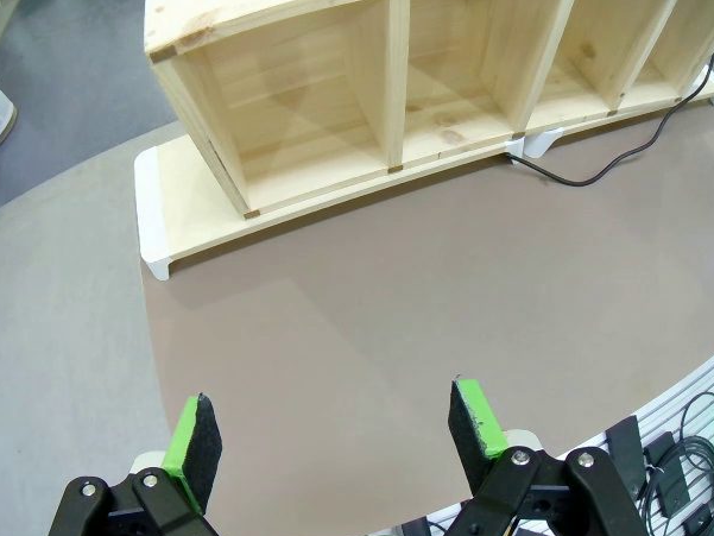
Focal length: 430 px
larger camera distance the spot at pixel [556, 215] or the spot at pixel [133, 52] - the spot at pixel [133, 52]
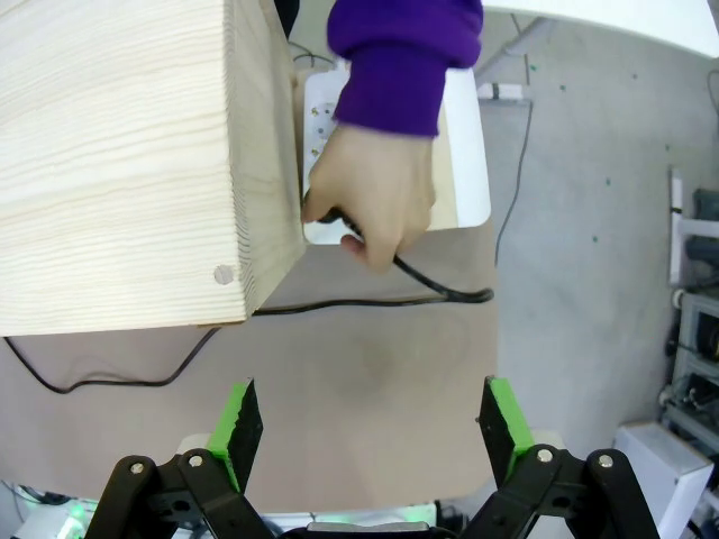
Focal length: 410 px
larger camera distance the spot at pixel [700, 302] or the spot at pixel [465, 107] - the spot at pixel [700, 302]
